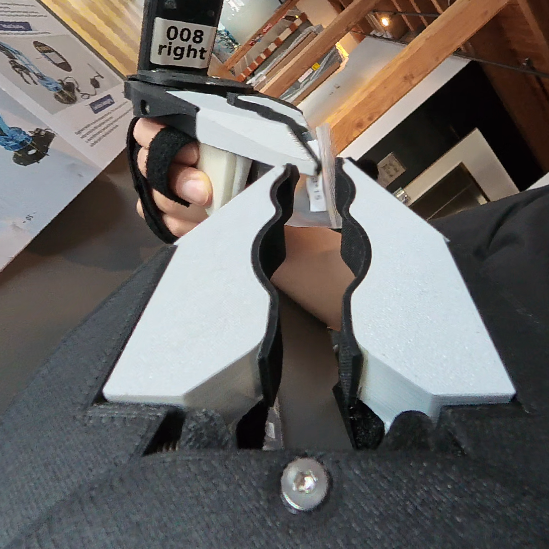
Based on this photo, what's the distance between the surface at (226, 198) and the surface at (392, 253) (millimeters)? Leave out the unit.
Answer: 127
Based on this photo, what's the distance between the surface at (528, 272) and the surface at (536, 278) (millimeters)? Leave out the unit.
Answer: 9
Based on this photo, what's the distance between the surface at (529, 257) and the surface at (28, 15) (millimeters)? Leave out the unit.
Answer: 515
